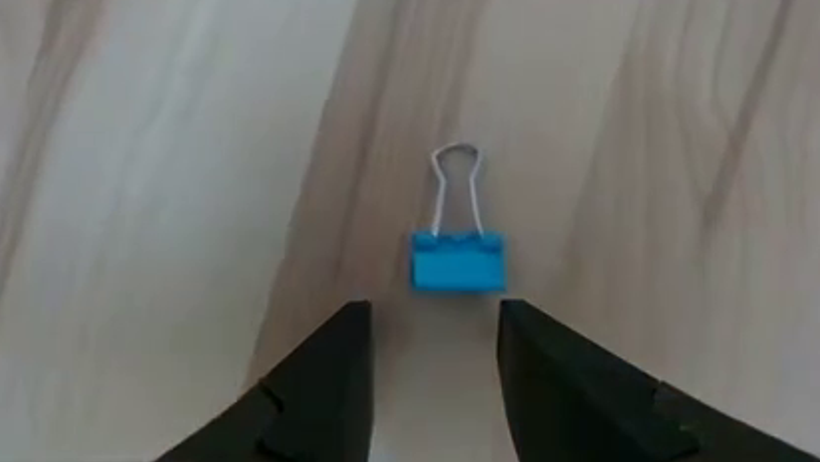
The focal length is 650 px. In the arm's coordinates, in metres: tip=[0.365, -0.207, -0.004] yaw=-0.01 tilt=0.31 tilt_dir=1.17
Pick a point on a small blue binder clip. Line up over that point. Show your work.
Small blue binder clip: at (458, 261)
Going straight down, the gripper lands at: (426, 319)
Error right in the image ≈ 0.004 m
Error up in the image ≈ 0.010 m
Image right, in the arm's axes = (cos(yaw), sin(yaw)) = (cos(-0.01), sin(-0.01)) = (1.000, -0.010)
Image up, in the arm's axes = (-sin(yaw), cos(yaw)) = (0.010, 1.000)
Move = error right × image right + error up × image up = 0.004 × (1.000, -0.010) + 0.010 × (0.010, 1.000) = (0.004, 0.010) m
Goal = tip + move = (0.365, -0.207) + (0.004, 0.010) = (0.369, -0.197) m
Length of the move = √(0.004² + 0.010²) = 0.011 m
Lined up already (within 0.02 m)? 0.011 < 0.02, so yes
